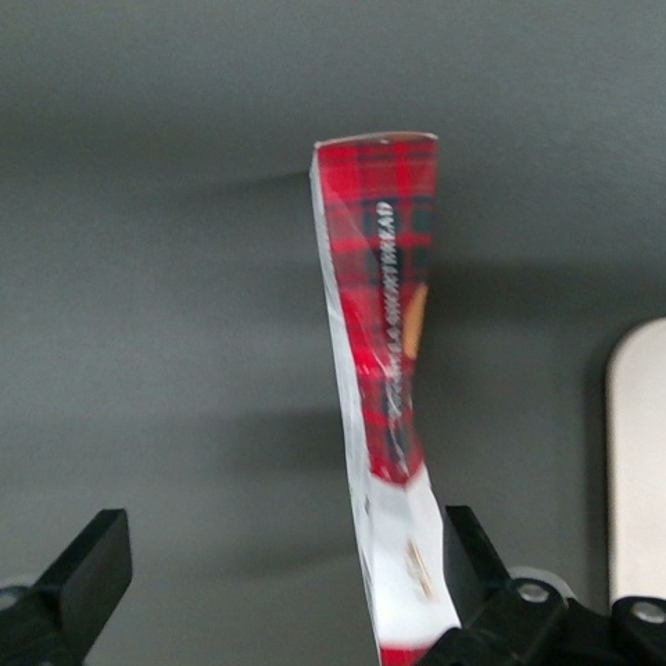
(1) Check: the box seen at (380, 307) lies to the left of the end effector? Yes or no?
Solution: no
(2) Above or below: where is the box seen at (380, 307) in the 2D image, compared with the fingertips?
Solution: above
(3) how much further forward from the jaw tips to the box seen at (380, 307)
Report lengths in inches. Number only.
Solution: 1.1
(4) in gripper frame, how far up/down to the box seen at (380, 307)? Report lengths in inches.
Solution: up 2.3
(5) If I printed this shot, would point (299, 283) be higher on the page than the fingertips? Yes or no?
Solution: yes
